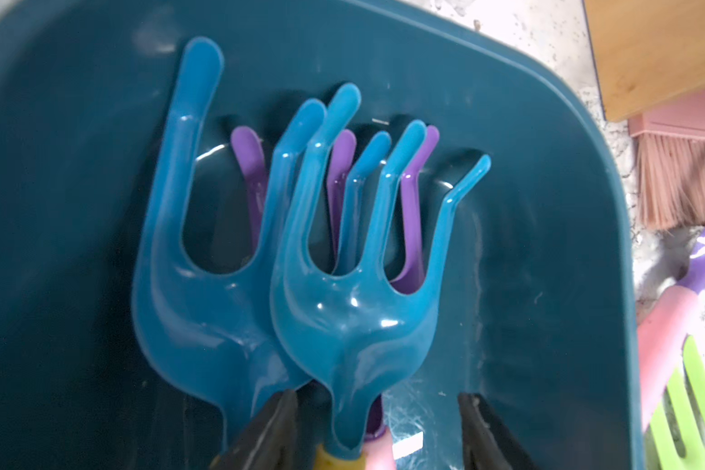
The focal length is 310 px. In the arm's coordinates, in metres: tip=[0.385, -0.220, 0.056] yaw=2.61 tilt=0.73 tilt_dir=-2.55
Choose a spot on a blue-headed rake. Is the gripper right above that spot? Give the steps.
Blue-headed rake: pixel (359, 314)
Spot straight below the gripper: (344, 378)
Gap right in the picture ≈ -0.004 m
Gap up in the picture ≈ 0.027 m
Picture right, in the arm's axes = (cos(yaw), sin(yaw)) = (cos(2.61), sin(2.61)) = (-0.862, 0.507)
Picture up, in the arm's axes = (-sin(yaw), cos(yaw)) = (-0.507, -0.862)
Move = gap right · picture right + gap up · picture up = -0.004 · (-0.862, 0.507) + 0.027 · (-0.507, -0.862) = (-0.010, -0.025) m
Goal = tip + move = (0.385, -0.220) + (-0.010, -0.025) = (0.375, -0.245) m
Distance to move = √((-0.010)² + (-0.025)²) = 0.027 m
Lined up (within 0.02 m)? 0.027 ≥ 0.02, so no
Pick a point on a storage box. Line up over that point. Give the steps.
Storage box: pixel (548, 192)
Spot straight below the gripper: (344, 378)
Gap right in the picture ≈ 0.067 m
Gap up in the picture ≈ 0.069 m
Picture right, in the arm's axes = (cos(yaw), sin(yaw)) = (cos(2.61), sin(2.61)) = (-0.862, 0.507)
Picture up, in the arm's axes = (-sin(yaw), cos(yaw)) = (-0.507, -0.862)
Move = gap right · picture right + gap up · picture up = 0.067 · (-0.862, 0.507) + 0.069 · (-0.507, -0.862) = (-0.093, -0.026) m
Goal = tip + move = (0.385, -0.220) + (-0.093, -0.026) = (0.292, -0.246) m
Distance to move = √((-0.093)² + (-0.026)²) = 0.097 m
Lined up before the move (within 0.02 m)? 0.097 ≥ 0.02, so no
